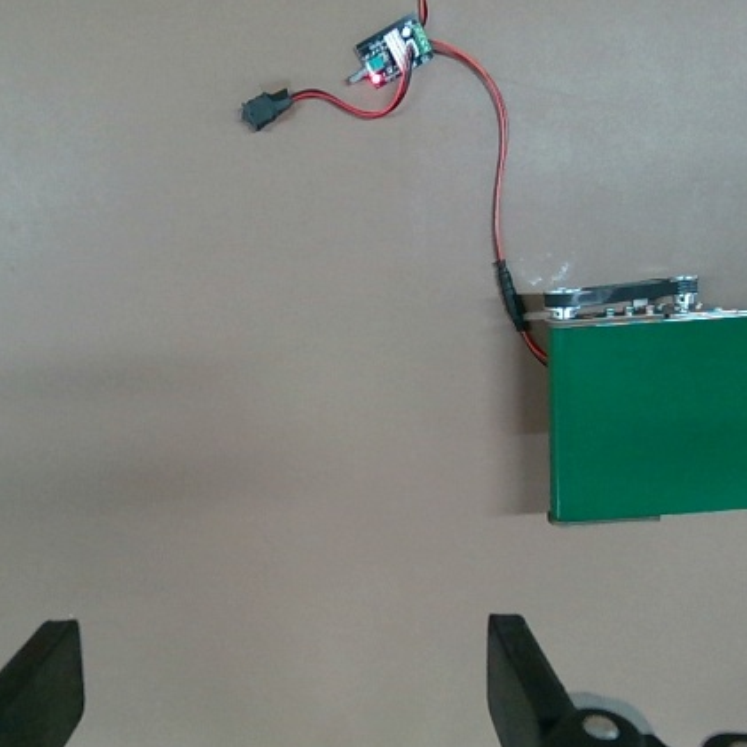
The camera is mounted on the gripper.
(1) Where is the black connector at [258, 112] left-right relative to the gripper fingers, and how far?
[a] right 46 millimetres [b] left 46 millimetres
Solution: b
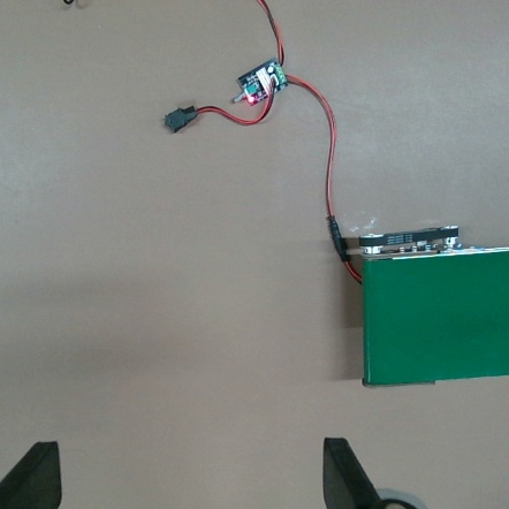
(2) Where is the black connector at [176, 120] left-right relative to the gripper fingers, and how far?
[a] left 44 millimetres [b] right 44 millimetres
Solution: a
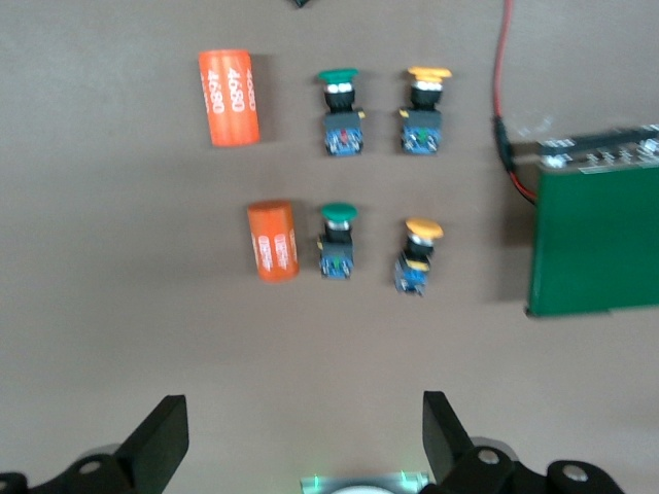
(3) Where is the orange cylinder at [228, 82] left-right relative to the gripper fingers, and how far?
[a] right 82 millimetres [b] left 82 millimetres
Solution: b
